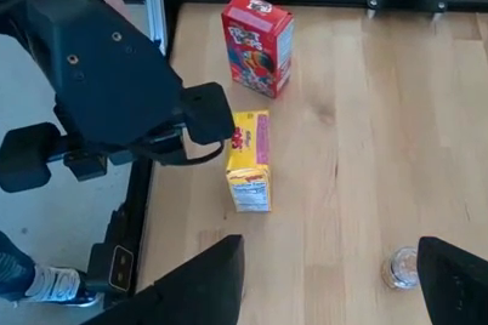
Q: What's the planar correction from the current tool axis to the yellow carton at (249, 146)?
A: left 5.8 cm, down 4.1 cm
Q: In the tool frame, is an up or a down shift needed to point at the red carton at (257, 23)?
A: up
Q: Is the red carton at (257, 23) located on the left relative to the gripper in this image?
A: yes
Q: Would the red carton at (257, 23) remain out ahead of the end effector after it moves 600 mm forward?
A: no
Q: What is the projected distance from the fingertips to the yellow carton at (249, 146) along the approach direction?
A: approx. 27.3 cm
